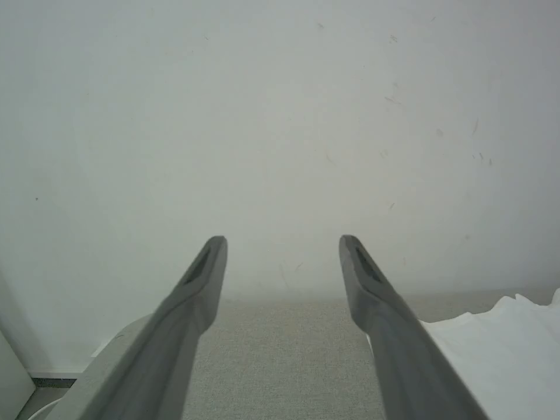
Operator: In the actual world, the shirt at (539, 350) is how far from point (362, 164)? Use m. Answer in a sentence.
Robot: The distance of the shirt at (539, 350) from point (362, 164) is about 0.360 m.
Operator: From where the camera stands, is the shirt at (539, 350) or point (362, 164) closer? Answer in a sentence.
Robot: In the depth comparison of the shirt at (539, 350) and point (362, 164), the closer one is the shirt at (539, 350).
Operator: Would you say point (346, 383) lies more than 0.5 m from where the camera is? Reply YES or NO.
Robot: NO.
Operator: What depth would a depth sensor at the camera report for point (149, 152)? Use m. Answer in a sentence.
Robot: By my estimate, point (149, 152) is 0.555 m from the camera.
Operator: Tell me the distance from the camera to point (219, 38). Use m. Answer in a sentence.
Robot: The distance from the camera to point (219, 38) comes out to 0.485 m.
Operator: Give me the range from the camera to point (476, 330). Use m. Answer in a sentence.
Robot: The depth of point (476, 330) is 0.343 m.
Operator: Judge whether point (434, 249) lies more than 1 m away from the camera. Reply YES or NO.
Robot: NO.
